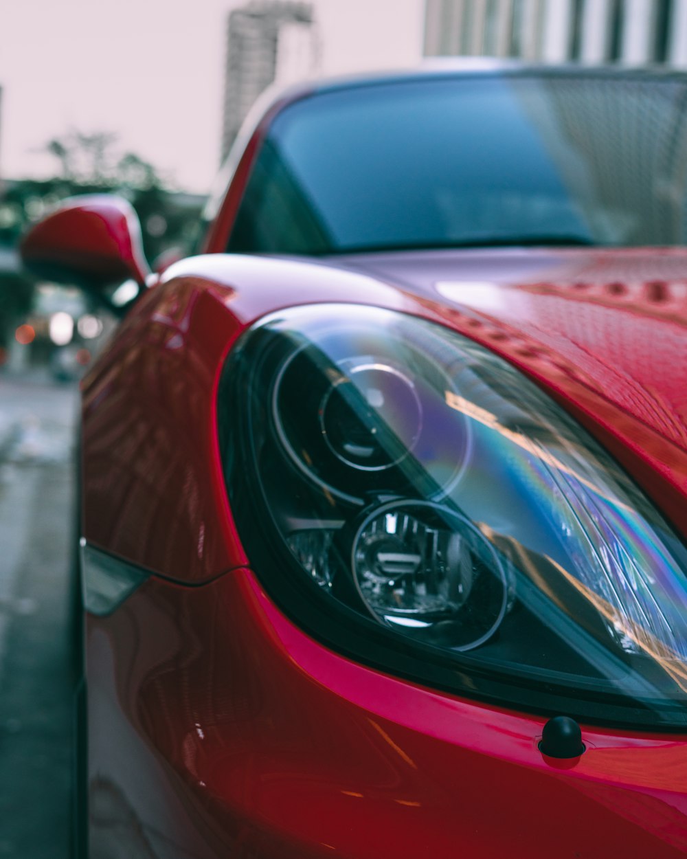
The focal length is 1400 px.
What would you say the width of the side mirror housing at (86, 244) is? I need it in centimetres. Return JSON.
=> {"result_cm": 21.3}
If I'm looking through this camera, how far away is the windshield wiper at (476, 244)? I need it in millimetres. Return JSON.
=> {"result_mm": 2402}
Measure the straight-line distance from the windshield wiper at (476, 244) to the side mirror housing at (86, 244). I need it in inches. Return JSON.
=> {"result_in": 26.4}
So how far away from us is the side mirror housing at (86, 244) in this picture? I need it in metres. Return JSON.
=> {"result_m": 2.422}
